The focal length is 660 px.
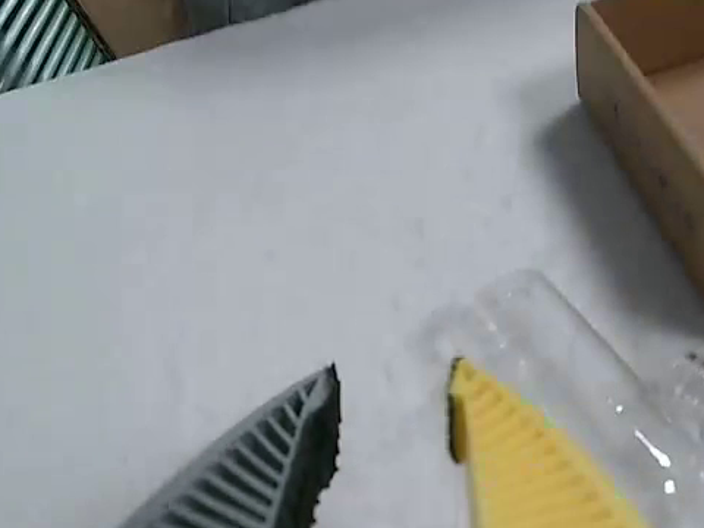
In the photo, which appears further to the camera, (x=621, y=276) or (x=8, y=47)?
(x=8, y=47)

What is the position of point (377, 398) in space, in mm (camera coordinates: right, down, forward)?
(10, 54, 265)

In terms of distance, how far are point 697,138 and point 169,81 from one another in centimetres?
33.5

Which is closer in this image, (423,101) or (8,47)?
(423,101)

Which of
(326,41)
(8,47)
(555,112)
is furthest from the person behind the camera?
(8,47)

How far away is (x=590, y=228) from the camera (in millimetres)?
285

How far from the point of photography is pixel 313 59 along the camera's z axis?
432 mm

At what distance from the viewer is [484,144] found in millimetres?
337

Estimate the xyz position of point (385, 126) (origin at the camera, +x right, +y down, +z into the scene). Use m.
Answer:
(0.018, -0.077, 0.369)

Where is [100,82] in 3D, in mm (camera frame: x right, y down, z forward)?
(-181, -131, 489)

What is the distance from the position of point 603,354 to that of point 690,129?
0.420ft

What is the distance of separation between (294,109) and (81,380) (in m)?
0.195

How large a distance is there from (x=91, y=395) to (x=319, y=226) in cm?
13.0

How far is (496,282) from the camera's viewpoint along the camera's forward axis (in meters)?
0.282

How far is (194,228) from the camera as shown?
358 mm

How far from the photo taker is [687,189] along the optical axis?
0.233 metres

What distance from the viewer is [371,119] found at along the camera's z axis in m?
0.375

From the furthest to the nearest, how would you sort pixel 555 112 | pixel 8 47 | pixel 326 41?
pixel 8 47 > pixel 326 41 > pixel 555 112

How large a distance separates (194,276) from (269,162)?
0.271ft

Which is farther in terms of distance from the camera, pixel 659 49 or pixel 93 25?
pixel 93 25

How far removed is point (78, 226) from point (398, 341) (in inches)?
8.33

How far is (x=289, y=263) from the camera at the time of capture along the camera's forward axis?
32.3 centimetres

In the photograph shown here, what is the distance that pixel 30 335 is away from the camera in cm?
33.9
